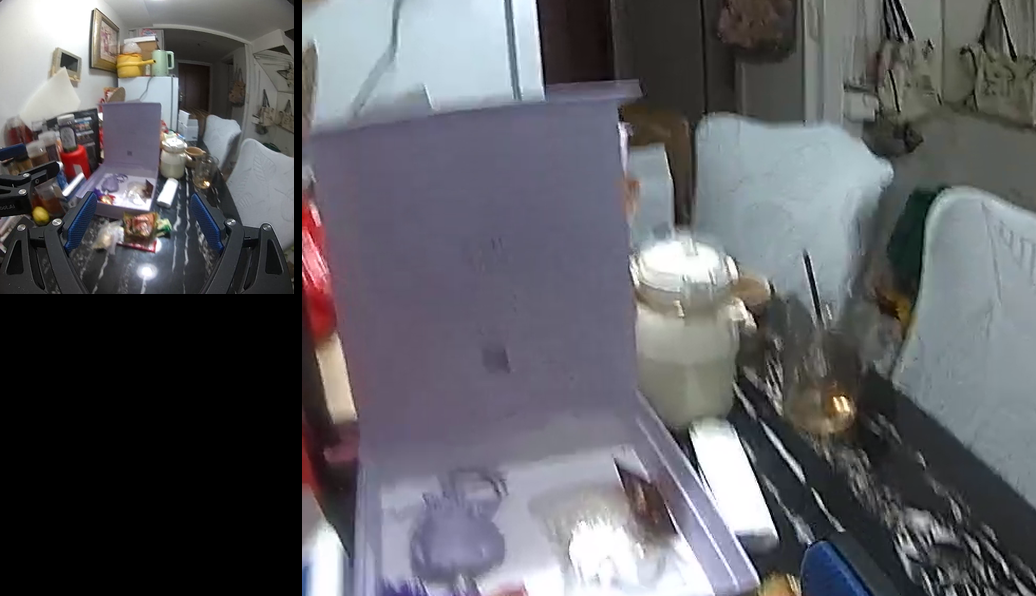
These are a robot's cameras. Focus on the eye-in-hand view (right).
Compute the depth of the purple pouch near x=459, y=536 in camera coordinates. 39.1 centimeters
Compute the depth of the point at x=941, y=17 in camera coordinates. 217.8 centimeters
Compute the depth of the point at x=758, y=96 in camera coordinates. 256.7 centimeters
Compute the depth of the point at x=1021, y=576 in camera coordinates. 40.0 centimeters
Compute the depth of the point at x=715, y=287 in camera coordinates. 51.4 centimeters
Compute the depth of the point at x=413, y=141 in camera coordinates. 41.3 centimeters
